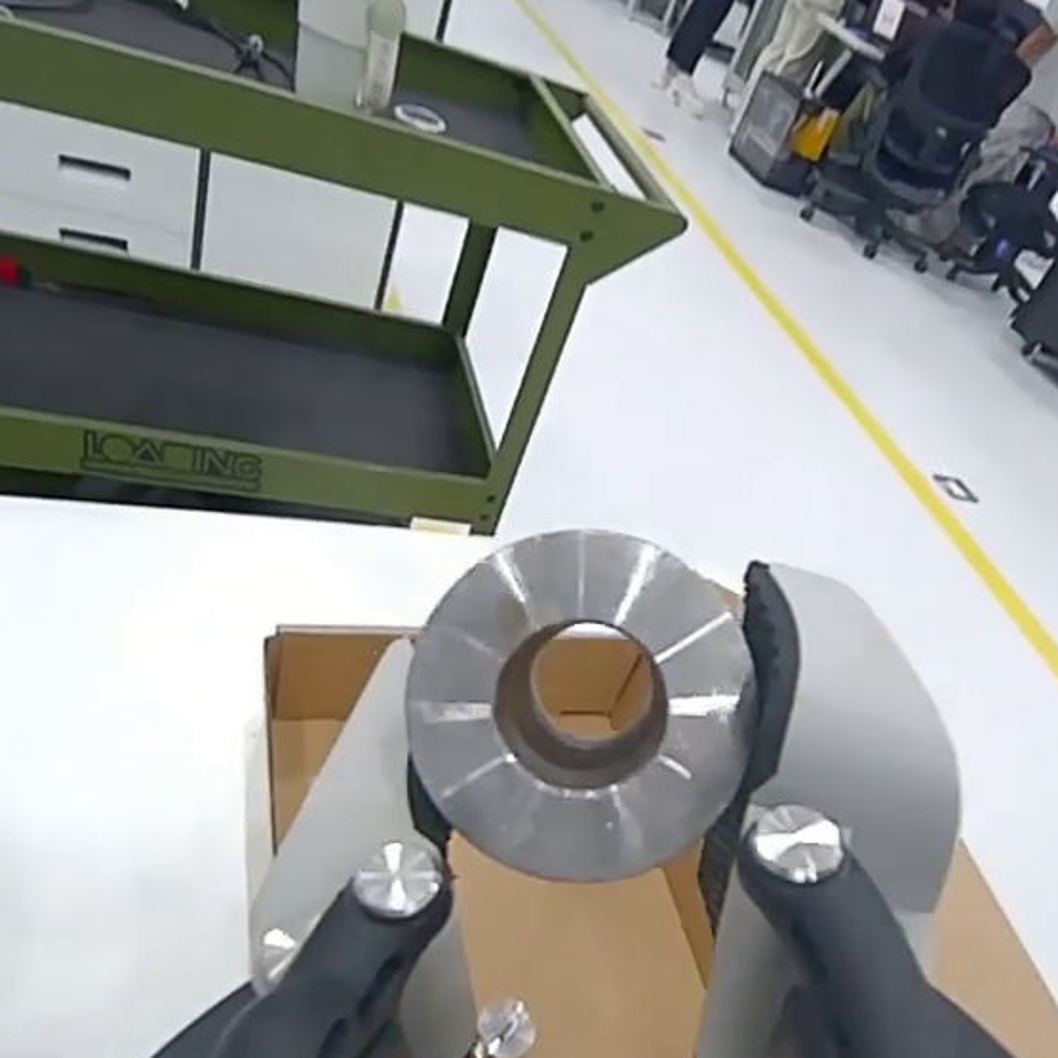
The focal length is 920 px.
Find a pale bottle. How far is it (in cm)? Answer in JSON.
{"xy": [351, 10], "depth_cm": 71.1}
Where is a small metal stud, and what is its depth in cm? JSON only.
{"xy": [503, 1028], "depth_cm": 37.2}
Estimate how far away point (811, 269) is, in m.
3.483
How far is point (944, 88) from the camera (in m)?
3.617
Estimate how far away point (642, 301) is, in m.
2.616
